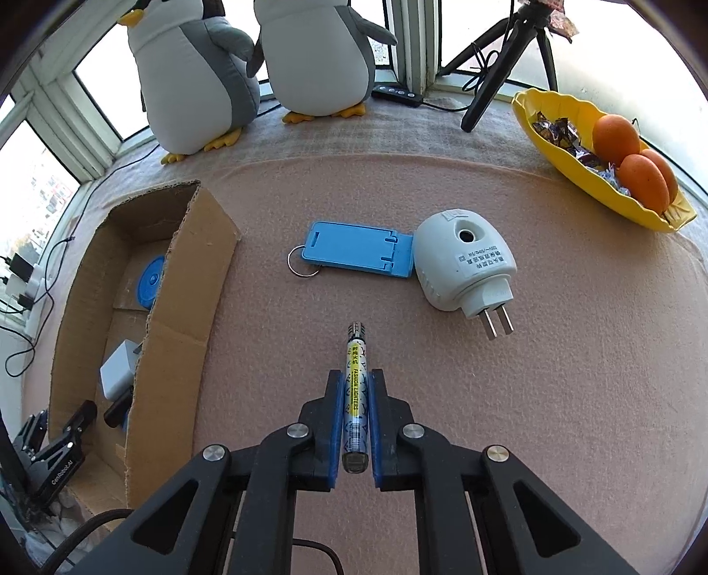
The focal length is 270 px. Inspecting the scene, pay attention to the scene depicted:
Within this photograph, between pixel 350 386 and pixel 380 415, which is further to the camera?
pixel 350 386

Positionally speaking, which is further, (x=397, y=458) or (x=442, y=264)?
(x=442, y=264)

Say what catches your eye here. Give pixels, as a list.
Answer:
- yellow dish (575,164)
- black tripod (495,66)

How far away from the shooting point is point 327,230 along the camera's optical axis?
190mm

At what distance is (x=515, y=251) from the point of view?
0.17 meters

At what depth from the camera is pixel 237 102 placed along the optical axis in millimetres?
244

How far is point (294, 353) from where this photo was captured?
169mm

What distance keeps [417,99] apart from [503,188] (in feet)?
0.56

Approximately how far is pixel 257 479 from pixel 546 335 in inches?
7.08

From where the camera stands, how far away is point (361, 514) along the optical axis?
127mm

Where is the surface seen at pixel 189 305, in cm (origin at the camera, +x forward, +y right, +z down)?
(15.0, -10.5, -0.1)

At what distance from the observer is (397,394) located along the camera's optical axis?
0.497 ft

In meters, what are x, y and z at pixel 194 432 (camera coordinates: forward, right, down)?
(0.155, -0.115, 0.090)

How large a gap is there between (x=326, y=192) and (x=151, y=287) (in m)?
0.17

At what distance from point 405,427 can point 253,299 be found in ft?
0.48

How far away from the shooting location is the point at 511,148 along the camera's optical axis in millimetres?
219

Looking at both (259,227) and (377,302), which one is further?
(259,227)

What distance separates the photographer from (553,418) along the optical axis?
5.09 inches
